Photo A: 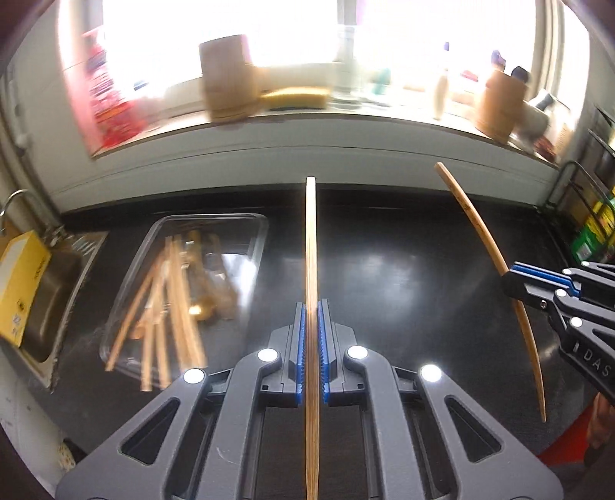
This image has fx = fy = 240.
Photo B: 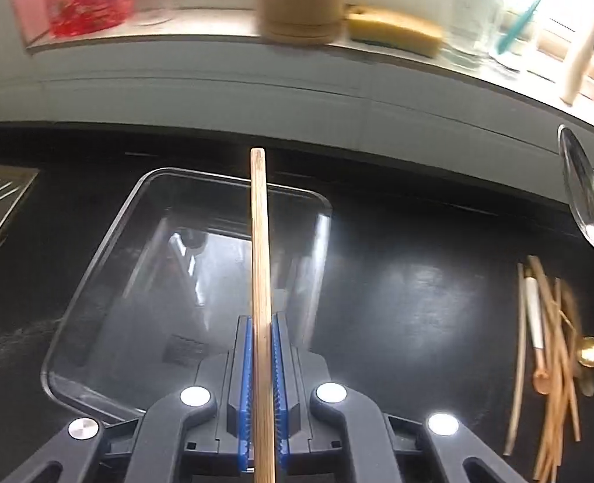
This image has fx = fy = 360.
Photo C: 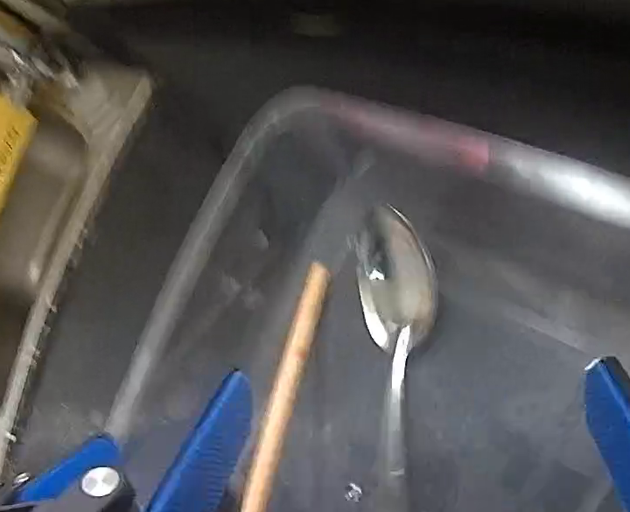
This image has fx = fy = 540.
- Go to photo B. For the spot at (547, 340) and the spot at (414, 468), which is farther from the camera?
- the spot at (547, 340)
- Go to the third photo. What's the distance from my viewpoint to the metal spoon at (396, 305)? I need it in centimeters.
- roughly 20.8 cm
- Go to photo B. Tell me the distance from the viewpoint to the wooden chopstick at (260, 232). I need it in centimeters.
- roughly 14.9 cm
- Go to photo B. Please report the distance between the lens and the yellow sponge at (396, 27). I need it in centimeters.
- roughly 30.9 cm
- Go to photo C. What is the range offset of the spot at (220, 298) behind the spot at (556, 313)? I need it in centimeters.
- roughly 6.8 cm
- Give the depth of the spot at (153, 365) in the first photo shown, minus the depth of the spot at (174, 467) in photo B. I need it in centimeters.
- 17.6 cm
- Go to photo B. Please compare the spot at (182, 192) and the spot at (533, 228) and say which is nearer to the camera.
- the spot at (182, 192)
